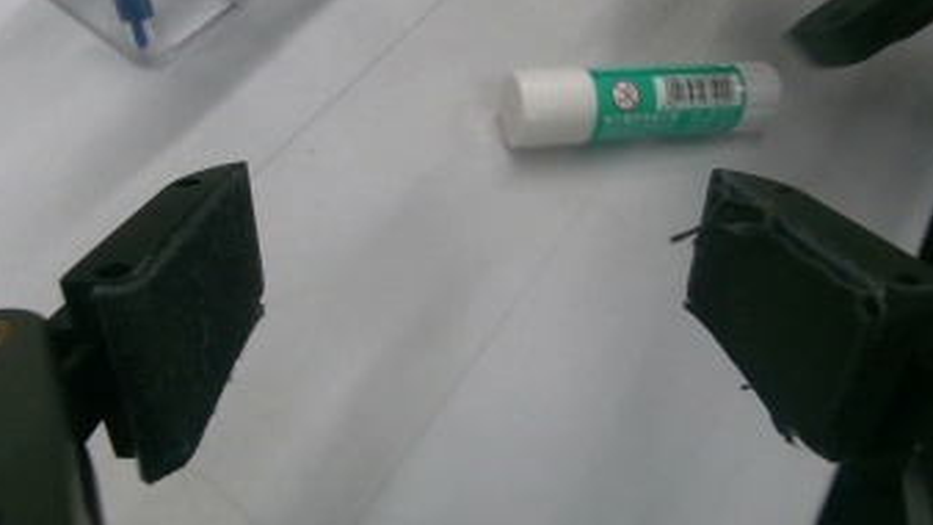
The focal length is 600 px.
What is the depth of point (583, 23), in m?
0.240
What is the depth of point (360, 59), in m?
0.218
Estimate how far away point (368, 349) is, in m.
0.177
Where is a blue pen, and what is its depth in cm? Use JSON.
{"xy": [128, 4], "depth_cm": 19.1}
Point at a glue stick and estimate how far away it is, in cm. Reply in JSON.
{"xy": [567, 106], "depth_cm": 19.7}
